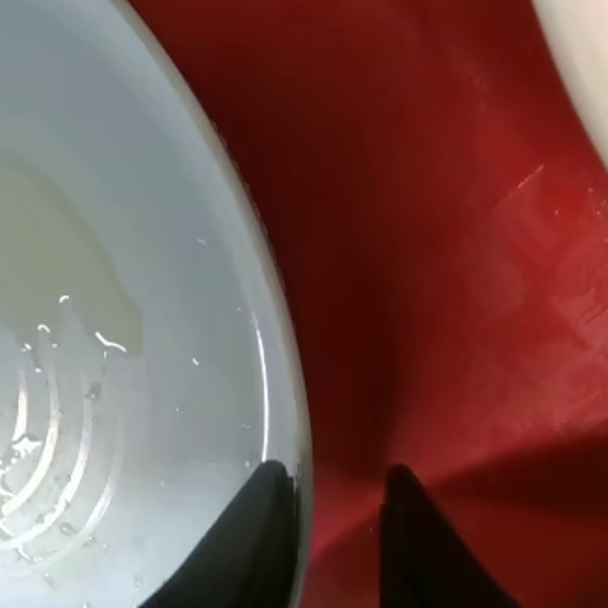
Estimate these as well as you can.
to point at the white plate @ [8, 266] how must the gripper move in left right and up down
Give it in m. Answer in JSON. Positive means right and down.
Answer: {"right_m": -0.057, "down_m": -0.028}
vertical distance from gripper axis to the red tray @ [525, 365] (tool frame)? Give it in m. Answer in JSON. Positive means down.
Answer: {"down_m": -0.020}
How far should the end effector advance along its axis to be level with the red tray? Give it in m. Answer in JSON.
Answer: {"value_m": 0.006}
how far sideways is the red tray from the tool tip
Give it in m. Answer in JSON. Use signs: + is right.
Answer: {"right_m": 0.030}
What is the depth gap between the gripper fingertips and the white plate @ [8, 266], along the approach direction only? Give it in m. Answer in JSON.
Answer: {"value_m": 0.025}
